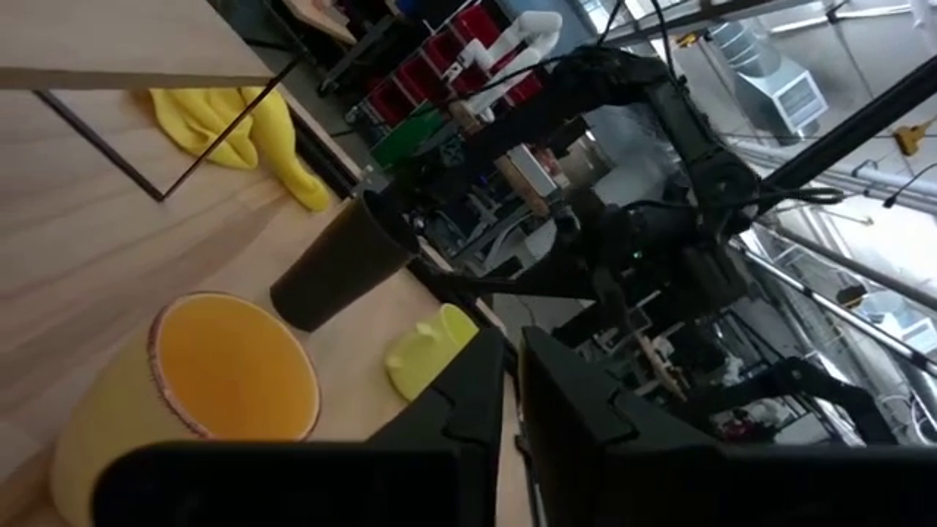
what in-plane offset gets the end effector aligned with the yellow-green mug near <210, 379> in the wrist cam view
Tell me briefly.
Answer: Translate 0.14m to the left and 0.08m down.
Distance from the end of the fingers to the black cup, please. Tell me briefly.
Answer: That's about 0.31m.
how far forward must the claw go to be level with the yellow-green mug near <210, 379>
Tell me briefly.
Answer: 0.11m or so.
